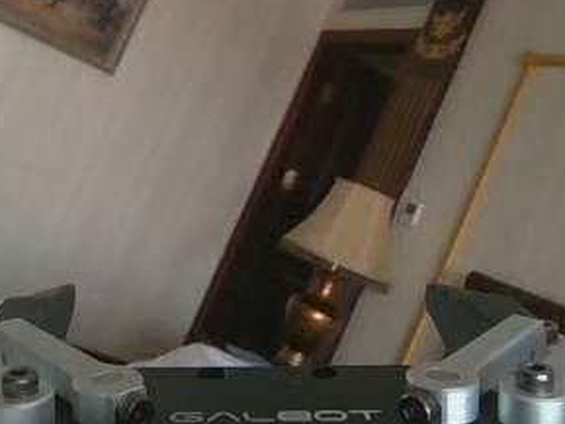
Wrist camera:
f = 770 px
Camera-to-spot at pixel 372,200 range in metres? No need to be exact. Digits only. 2.7
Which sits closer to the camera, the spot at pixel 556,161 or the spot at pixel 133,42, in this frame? spot at pixel 556,161
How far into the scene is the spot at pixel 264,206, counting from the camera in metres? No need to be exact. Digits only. 3.8
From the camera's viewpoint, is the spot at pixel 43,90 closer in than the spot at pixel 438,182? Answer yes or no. No
